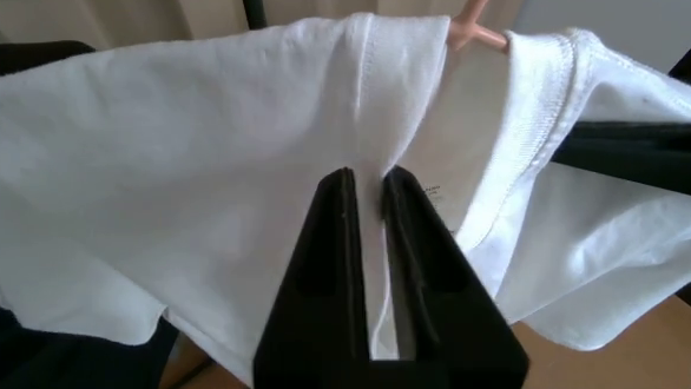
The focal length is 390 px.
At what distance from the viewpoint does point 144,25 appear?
525mm

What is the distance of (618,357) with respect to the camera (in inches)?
46.41

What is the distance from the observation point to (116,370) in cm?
49.7

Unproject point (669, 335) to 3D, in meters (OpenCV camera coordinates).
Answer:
(1.017, 0.444, 1.210)

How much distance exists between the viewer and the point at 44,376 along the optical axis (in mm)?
379

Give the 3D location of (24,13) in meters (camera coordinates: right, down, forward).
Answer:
(-0.376, -0.212, 0.437)

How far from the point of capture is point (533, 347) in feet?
3.879

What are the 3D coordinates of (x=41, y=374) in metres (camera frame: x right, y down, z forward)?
(-0.307, 0.182, 0.376)

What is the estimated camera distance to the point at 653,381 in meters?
1.145

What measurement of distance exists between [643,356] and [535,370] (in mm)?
348

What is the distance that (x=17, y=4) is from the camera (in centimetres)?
42.9

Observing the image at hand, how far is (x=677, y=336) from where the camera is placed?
1.209m

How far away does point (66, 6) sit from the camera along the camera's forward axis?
18.02 inches
